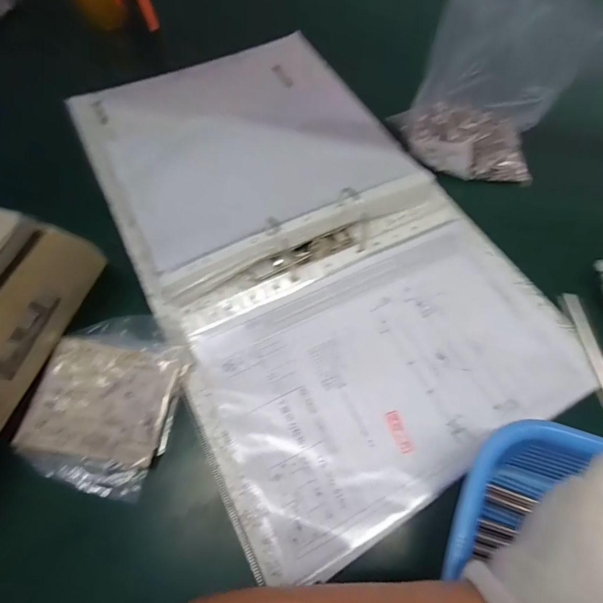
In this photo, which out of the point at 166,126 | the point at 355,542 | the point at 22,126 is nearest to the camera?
the point at 355,542

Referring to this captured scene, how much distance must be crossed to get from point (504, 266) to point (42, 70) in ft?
2.78

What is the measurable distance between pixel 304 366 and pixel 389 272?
0.13m

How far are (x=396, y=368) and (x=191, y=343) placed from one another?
187mm

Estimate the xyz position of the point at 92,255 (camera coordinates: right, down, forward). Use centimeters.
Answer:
(-18.6, -4.0, 36.6)

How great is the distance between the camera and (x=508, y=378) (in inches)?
12.62

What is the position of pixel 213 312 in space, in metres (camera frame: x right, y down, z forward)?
(-0.080, 0.012, 0.368)

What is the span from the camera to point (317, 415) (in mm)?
319

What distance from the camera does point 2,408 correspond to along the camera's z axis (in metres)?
0.31

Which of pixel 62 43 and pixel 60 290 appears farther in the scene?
pixel 62 43

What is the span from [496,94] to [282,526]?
0.47 meters

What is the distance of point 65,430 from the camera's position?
32.0cm

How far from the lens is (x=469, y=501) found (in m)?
0.22

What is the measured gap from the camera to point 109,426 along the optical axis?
319 millimetres

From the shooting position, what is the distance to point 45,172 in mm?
836

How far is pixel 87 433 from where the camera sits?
317 millimetres

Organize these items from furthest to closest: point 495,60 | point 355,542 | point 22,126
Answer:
point 22,126 > point 495,60 > point 355,542

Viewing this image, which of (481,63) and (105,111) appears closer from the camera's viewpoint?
(481,63)

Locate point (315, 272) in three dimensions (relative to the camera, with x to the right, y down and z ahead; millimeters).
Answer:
(16, -28, 387)

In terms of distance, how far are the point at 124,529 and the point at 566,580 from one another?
1.318 ft

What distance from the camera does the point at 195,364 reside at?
1.152 feet

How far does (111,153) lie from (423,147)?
1.179 feet
